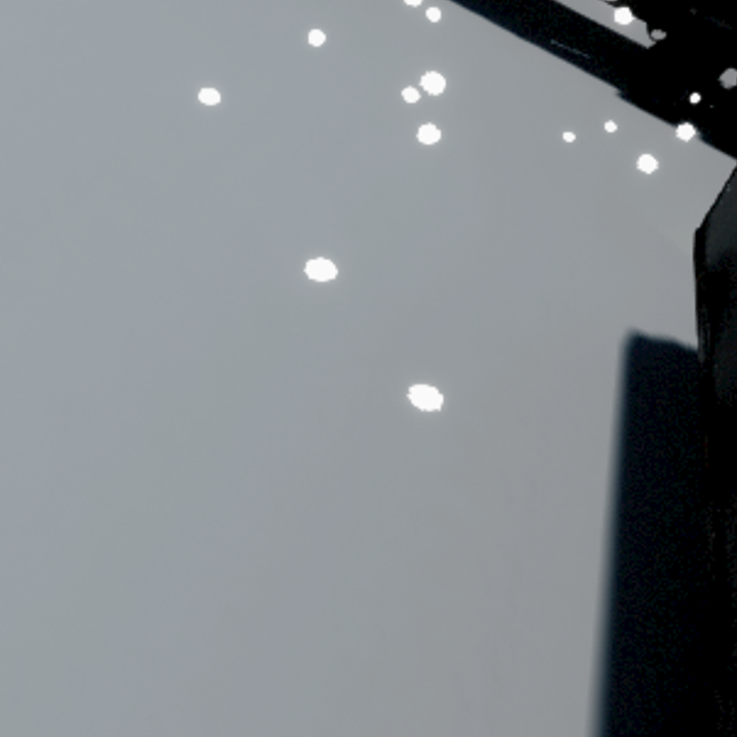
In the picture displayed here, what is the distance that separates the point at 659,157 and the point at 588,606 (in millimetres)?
6124

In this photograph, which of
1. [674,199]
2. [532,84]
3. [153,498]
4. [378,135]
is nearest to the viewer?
[153,498]

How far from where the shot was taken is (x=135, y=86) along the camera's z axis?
731 centimetres

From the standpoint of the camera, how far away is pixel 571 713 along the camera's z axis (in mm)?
4411

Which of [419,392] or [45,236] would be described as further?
[45,236]

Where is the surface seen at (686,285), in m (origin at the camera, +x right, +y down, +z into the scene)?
(3.11, -0.80, 7.24)

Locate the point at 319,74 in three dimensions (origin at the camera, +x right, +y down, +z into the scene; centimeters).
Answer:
(-53, -321, 828)

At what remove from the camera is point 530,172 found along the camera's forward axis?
7.95m

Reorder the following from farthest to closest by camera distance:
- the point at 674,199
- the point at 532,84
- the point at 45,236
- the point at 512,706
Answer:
the point at 532,84
the point at 674,199
the point at 45,236
the point at 512,706

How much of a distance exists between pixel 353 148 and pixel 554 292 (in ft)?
8.00

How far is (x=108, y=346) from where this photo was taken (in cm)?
534

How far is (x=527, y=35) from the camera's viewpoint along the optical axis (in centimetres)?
1057

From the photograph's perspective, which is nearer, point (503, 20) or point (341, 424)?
point (341, 424)

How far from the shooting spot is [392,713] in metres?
4.26

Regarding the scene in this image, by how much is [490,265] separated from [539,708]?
139 inches

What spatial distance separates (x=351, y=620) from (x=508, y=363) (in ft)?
7.49

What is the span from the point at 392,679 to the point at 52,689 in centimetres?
153

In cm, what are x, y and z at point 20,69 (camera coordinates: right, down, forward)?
(-299, -266, 709)

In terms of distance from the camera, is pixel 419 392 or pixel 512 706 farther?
pixel 512 706

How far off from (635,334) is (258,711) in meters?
4.09

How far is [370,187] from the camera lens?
23.3ft

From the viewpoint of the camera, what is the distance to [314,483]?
16.4 ft

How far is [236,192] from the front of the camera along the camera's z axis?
6.63 metres
